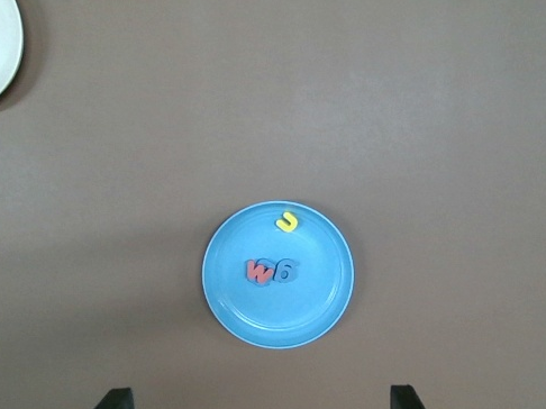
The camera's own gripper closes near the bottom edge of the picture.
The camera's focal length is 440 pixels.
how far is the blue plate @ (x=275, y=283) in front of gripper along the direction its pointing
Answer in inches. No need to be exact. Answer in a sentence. Along where the gripper points, the separation between its tips and the blue plate @ (x=275, y=283) is 17 inches.
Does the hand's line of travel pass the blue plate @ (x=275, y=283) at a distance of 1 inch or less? no
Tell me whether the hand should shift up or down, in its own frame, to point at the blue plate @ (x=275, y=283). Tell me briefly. It's down.
